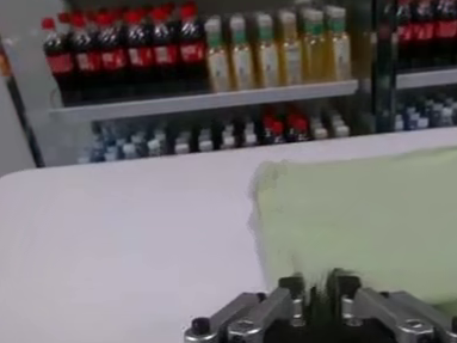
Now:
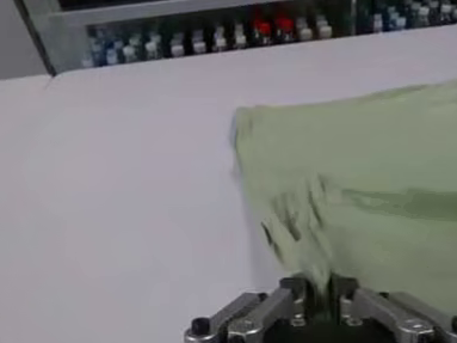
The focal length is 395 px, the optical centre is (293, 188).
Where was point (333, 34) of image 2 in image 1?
[350, 133]
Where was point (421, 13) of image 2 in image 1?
[444, 114]
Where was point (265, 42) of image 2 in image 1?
[277, 141]
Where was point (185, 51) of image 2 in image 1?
[190, 150]
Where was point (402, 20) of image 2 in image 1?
[424, 121]
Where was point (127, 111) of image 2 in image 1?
[73, 229]
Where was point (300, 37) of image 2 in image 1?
[314, 136]
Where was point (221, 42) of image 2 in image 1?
[229, 140]
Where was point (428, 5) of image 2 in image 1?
[451, 106]
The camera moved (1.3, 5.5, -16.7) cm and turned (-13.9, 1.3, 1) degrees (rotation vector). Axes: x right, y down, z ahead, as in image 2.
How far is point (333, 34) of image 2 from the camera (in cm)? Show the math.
In image 1: (350, 133)
Lens distortion: small
Corrected for the turn = (350, 133) rotated by (13.9, -1.3, -1) degrees = (342, 29)
Parallax in x = 342 − 333 = 9 px, too small to triangulate
Depth by eye ≈ 138.6 cm
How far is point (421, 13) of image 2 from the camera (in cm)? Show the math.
In image 1: (444, 114)
Lens distortion: small
Corrected for the turn = (444, 114) rotated by (13.9, -1.3, -1) degrees = (443, 6)
Parallax in x = 443 − 421 = 22 px
Pixels from centre = 443 − 293 = 150 px
Depth = (focal length × move right − pixels from centre × move ahead) ÷ parallax = (395 × 1.3 − 150 × (-16.7)) ÷ 22 = (513.5 − (-2505)) ÷ 22 = 3018.5 ÷ 22 = 137.2 cm
